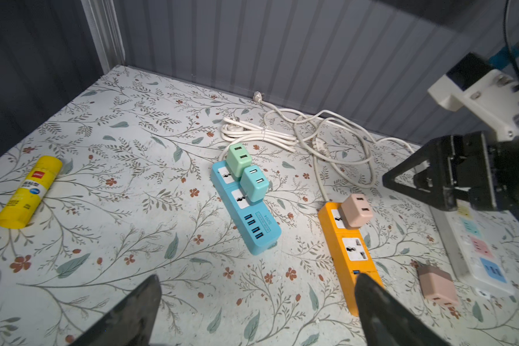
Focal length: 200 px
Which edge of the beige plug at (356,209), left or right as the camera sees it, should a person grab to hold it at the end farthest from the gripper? Right.
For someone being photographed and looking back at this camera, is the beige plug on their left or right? Left.
